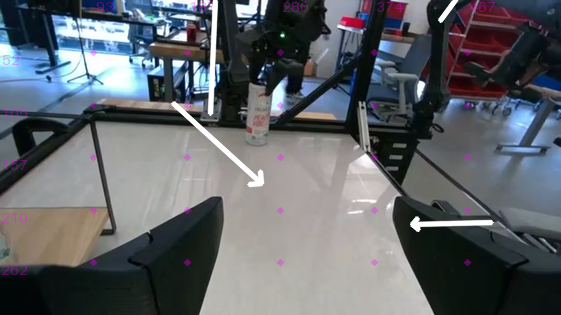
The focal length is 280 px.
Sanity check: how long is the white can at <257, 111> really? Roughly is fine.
approximately 160 mm
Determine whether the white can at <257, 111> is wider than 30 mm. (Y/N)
Y
